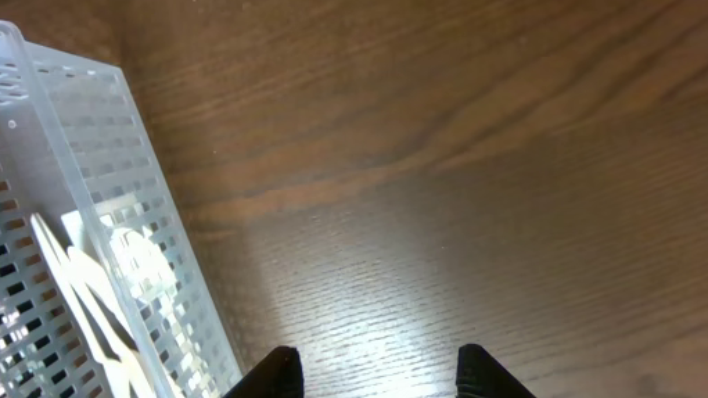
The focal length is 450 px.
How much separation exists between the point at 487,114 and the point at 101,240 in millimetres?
228

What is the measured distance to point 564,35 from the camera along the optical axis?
0.875 feet

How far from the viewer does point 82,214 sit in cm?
22.4

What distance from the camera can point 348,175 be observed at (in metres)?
0.30

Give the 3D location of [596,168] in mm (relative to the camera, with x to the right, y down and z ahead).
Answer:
(154, -19, 279)

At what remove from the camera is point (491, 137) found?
0.929 feet

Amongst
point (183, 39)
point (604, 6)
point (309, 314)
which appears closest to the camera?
point (604, 6)

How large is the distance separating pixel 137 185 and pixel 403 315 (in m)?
0.19

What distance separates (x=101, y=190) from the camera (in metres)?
0.24

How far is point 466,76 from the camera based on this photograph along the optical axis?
0.28 meters

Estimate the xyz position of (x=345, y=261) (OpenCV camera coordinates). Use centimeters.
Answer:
(-0.5, 4.3, 31.1)

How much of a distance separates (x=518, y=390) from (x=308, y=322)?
0.876 ft

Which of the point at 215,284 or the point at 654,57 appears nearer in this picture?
the point at 654,57

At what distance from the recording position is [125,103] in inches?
11.64

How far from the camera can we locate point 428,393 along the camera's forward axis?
0.32 metres

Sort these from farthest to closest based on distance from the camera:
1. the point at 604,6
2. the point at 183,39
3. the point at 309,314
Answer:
1. the point at 309,314
2. the point at 183,39
3. the point at 604,6

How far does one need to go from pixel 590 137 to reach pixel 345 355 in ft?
0.73

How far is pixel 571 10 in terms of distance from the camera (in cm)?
26.4

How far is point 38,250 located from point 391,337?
10.15 inches

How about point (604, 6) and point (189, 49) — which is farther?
point (189, 49)

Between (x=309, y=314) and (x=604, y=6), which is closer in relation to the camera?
(x=604, y=6)

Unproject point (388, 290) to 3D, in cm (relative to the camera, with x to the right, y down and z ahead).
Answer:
(2.4, 6.4, 31.1)

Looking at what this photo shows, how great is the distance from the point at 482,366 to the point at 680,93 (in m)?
0.27
